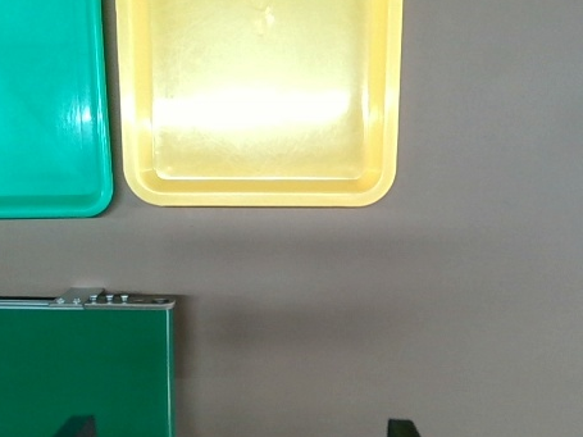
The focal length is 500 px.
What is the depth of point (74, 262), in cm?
52.0
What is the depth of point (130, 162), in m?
0.482
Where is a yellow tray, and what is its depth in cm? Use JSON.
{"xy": [259, 49], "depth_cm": 48.8}
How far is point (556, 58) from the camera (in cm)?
49.6
